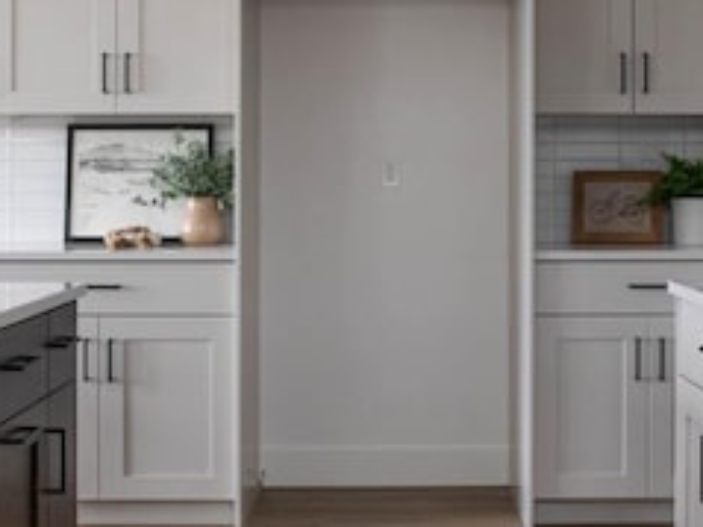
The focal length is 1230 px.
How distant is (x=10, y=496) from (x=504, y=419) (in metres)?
2.59

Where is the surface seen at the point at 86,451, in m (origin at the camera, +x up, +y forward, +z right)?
(-0.61, 4.00, -0.86)

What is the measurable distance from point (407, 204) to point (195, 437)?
1174 mm

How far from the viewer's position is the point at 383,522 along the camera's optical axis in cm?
408

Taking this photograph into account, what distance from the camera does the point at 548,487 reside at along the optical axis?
4025 mm

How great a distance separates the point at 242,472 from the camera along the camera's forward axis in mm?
3992

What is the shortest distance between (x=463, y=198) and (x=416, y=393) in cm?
73

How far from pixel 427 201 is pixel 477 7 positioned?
2.39 ft

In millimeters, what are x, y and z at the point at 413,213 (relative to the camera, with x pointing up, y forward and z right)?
(185, 4526, 224)

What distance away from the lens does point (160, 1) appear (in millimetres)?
4121

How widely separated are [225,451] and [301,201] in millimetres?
1004

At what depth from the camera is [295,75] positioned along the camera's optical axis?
4.47 metres

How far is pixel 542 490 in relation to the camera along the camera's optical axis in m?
4.02

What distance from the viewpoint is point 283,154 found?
4492 millimetres

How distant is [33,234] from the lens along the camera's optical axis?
4.47 m

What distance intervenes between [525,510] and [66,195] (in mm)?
1933

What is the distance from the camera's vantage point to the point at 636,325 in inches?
158

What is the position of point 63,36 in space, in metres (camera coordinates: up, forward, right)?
(0.77, 4.13, -0.98)
